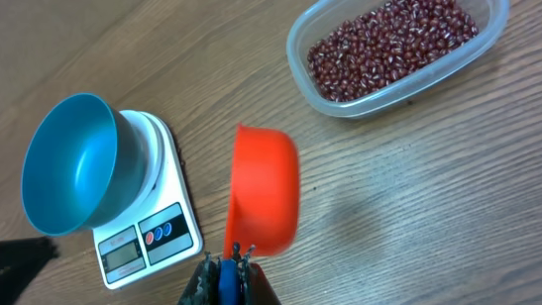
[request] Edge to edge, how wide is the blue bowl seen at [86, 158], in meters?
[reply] About 0.16 m, judging by the image.
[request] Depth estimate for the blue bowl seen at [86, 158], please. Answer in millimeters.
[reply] Estimated at 440 mm.
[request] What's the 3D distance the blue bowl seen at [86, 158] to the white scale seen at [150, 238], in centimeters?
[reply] 15 cm or so.
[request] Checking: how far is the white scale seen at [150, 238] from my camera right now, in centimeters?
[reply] Somewhere near 39 cm.
